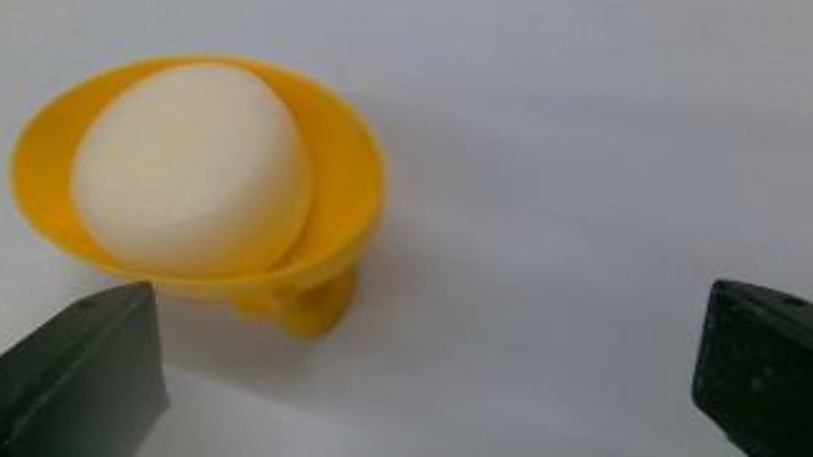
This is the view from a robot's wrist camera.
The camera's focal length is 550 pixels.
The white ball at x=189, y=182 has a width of 7 cm.
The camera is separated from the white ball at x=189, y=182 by 14 cm.
